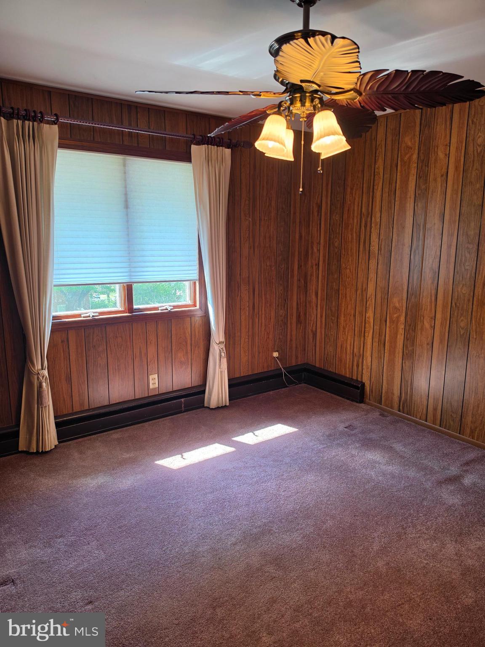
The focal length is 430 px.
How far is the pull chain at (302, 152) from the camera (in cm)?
183.3
